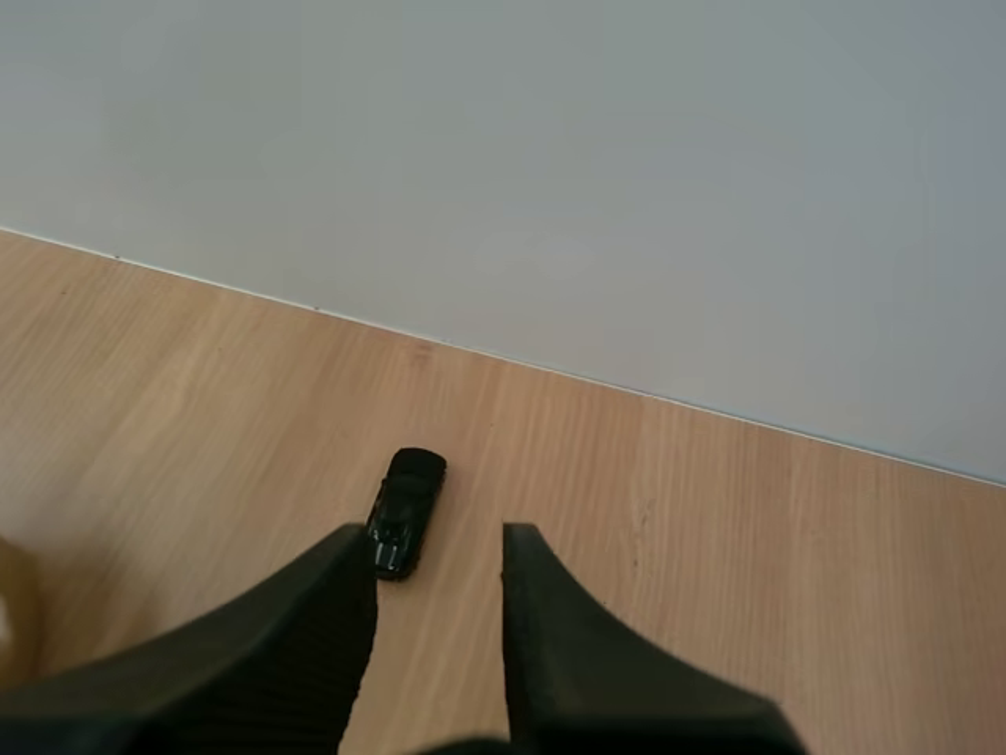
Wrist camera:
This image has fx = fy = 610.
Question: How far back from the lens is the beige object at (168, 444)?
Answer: The depth is 12.5 inches.

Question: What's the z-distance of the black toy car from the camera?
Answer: The depth is 11.1 inches.

